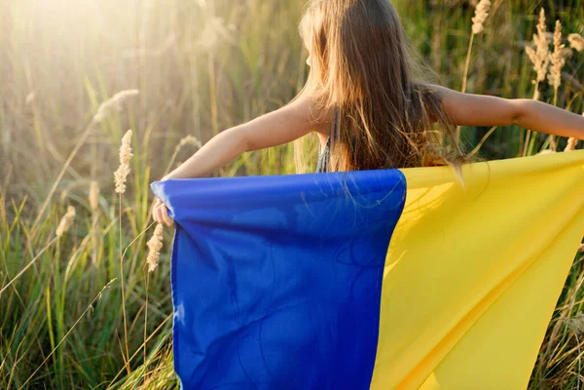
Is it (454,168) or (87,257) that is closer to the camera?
(454,168)

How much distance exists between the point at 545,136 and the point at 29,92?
242 centimetres

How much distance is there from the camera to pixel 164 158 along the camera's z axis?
3361mm

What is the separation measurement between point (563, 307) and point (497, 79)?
64.5 inches

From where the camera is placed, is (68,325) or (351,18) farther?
(68,325)

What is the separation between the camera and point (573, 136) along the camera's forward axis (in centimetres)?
185

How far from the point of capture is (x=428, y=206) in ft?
5.64

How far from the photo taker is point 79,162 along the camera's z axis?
3406mm

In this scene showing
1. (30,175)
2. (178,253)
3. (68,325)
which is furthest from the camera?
(30,175)

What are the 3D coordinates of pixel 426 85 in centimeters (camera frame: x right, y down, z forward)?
(36, -29, 186)

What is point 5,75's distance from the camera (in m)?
3.24

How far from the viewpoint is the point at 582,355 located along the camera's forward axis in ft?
7.02

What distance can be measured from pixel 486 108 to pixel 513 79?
1706 mm

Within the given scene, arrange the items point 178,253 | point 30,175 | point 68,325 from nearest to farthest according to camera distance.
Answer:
1. point 178,253
2. point 68,325
3. point 30,175

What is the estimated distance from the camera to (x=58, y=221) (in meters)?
2.81

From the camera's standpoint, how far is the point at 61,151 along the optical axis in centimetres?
331

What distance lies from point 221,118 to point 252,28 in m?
0.53

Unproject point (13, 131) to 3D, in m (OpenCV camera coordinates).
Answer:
(-1.29, -0.29, 3.20)

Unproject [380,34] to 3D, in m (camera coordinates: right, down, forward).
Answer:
(0.23, -0.42, 1.81)

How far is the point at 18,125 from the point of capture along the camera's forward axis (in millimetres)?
3203

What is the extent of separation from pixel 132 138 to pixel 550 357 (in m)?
1.94

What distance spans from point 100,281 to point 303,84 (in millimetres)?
1552

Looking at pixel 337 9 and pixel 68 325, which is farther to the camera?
pixel 68 325
